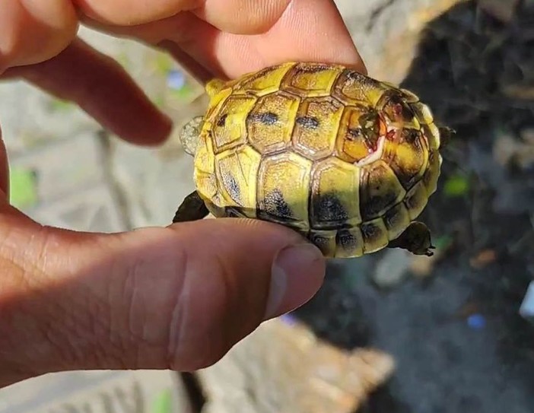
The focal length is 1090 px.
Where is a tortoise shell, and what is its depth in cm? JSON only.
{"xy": [317, 154], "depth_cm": 20.0}
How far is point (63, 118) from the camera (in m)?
0.29
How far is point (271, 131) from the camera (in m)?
0.20
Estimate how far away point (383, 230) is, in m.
0.21
